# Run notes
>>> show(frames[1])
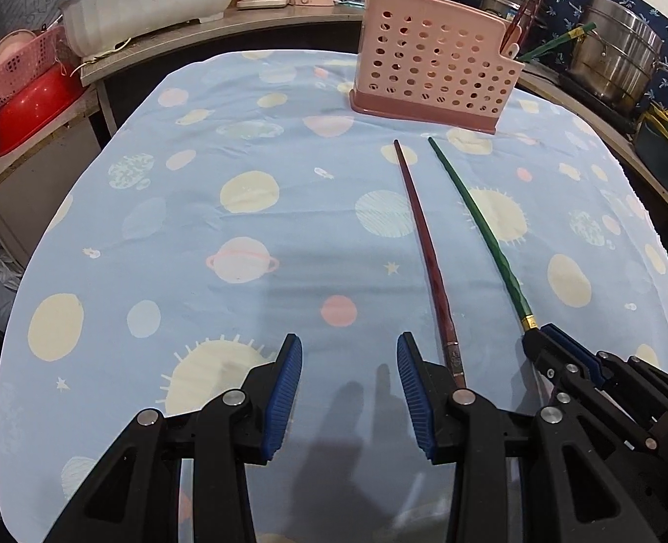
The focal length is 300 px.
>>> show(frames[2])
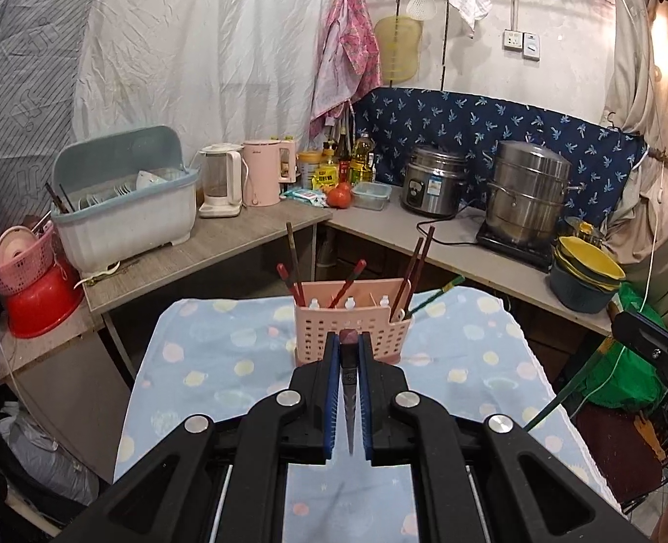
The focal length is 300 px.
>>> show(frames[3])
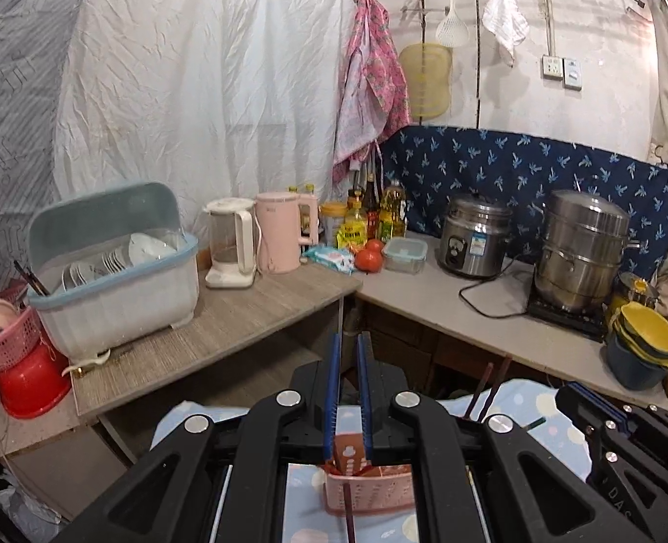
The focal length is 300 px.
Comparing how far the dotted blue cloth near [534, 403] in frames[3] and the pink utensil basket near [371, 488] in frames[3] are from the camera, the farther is the dotted blue cloth.
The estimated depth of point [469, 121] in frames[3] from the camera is 112.1cm.
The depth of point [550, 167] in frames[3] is 86.8cm.
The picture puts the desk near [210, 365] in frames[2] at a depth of 48.4cm.
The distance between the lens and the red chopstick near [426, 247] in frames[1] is 19.5cm.
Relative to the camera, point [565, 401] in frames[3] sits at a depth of 13.1cm.
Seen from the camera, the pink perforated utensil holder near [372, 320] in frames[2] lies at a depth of 44.6cm.
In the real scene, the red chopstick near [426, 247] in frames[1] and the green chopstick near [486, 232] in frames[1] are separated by 5.7cm, point to point.
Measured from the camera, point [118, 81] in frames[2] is 58.1cm away.
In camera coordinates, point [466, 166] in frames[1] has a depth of 25.7cm.
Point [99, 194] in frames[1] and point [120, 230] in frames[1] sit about 6.6cm from each other.
